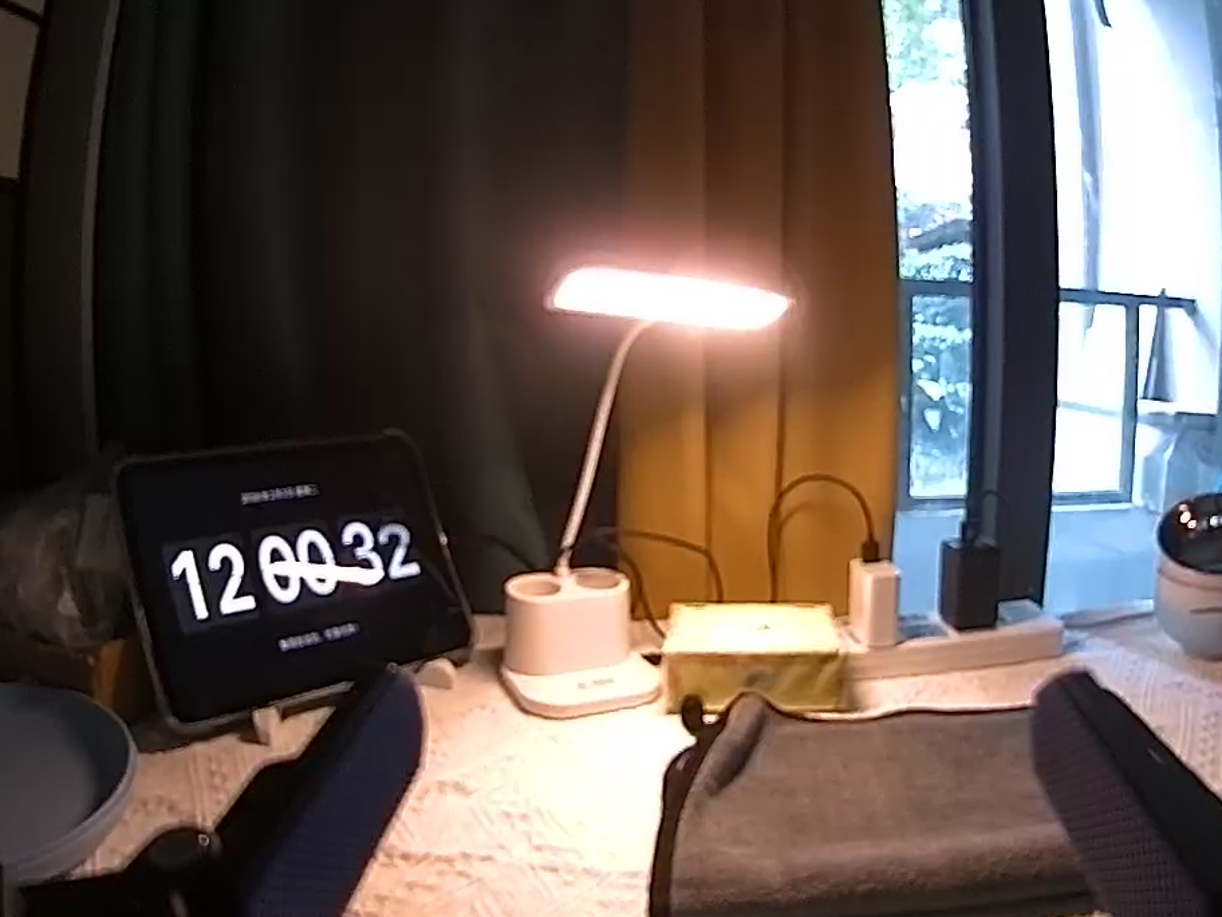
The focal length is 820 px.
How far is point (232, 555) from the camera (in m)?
0.478
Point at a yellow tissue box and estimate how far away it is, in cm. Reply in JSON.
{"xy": [780, 653], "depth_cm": 53.1}
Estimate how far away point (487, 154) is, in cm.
57.4
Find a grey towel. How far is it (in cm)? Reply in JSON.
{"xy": [914, 817], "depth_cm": 38.9}
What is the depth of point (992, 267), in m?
0.763
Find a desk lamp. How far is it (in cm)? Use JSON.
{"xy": [572, 658], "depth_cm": 56.5}
